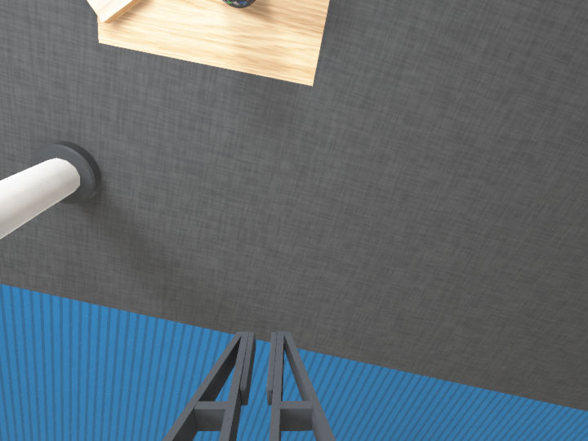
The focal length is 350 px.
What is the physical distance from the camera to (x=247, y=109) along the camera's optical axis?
0.468m

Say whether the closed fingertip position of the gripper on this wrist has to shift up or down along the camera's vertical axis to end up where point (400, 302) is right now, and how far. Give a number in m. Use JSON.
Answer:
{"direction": "down", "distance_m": 0.109}

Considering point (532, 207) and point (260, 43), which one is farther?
point (532, 207)

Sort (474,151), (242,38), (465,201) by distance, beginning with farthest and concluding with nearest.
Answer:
(465,201)
(474,151)
(242,38)

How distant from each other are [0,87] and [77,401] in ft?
6.573

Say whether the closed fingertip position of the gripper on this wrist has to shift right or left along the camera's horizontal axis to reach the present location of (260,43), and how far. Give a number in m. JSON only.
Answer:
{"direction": "left", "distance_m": 0.033}

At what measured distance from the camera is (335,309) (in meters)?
0.613

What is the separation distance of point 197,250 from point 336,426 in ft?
6.007

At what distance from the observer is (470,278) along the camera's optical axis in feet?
1.910

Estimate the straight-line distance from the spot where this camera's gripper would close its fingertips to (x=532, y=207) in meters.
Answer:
0.567

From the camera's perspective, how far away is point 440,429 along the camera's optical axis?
1966 mm

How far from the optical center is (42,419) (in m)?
1.959

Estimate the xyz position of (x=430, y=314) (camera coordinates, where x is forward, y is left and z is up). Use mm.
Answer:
(616, -242, -165)

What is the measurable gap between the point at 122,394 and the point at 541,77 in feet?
7.158

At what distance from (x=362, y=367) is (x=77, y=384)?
1.492 metres

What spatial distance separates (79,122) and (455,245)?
1.914 ft

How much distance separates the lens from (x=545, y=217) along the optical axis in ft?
1.748

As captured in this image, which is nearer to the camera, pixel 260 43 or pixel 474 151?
pixel 260 43

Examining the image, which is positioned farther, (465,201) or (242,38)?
(465,201)

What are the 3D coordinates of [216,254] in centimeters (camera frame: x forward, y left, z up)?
(56.7, 12.6, -5.5)

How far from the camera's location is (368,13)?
16.48 inches

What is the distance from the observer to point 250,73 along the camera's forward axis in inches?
17.62

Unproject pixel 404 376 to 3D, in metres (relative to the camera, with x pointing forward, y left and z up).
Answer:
(1.786, -0.568, -0.802)

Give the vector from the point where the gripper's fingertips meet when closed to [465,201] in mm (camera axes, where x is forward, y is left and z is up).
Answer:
(424, -266, 62)

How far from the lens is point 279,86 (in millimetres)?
455

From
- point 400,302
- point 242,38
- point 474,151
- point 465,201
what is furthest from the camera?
point 400,302

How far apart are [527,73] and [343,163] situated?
25.7 centimetres
